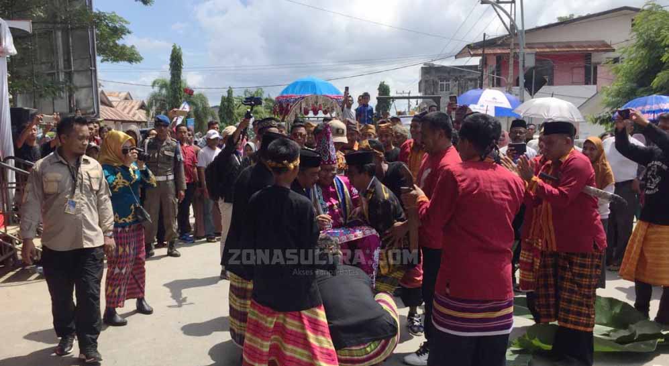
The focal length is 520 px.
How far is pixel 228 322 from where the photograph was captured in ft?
17.6

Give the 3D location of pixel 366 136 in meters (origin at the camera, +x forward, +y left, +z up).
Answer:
(8.42, -0.52, 0.76)

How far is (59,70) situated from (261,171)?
13.5 meters

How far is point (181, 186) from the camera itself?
8.70 meters

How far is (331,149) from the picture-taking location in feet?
13.5

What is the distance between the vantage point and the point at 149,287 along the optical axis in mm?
6590

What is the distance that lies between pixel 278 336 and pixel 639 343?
320 cm

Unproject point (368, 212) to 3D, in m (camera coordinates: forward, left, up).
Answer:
(4.10, -0.27, -0.23)

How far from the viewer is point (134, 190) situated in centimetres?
540

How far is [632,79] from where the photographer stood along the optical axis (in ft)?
61.1

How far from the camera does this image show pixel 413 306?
497 cm

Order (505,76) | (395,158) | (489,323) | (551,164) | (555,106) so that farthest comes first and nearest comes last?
(505,76) → (555,106) → (395,158) → (551,164) → (489,323)

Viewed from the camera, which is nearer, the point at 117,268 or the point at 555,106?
the point at 117,268

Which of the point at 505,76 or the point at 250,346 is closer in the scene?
the point at 250,346

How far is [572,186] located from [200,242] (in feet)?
24.0

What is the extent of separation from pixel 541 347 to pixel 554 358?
0.18 meters

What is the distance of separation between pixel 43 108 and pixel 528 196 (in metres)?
15.3

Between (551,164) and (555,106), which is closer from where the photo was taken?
(551,164)

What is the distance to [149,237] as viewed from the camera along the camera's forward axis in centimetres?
802

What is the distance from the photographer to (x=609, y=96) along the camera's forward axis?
19469 mm

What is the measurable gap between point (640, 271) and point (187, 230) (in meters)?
7.51

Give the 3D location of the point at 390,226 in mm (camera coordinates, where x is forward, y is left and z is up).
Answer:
(4125, -444, -345)

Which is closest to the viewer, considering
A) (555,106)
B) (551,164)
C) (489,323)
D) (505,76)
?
(489,323)
